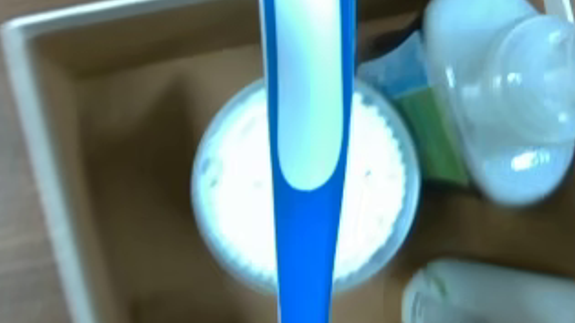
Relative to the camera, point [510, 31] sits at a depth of 6.9 in.
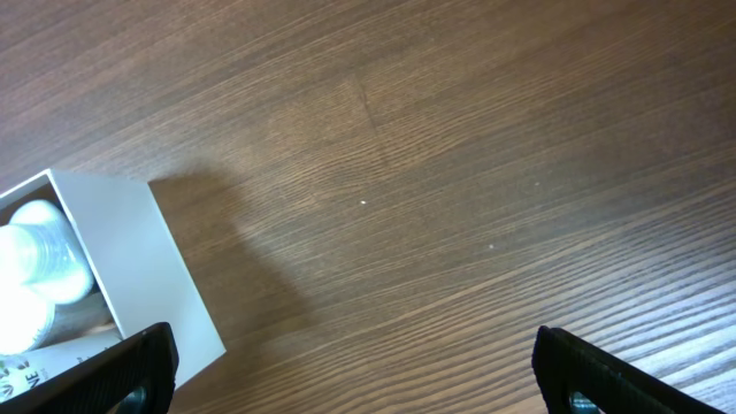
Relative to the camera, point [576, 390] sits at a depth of 3.1 in.
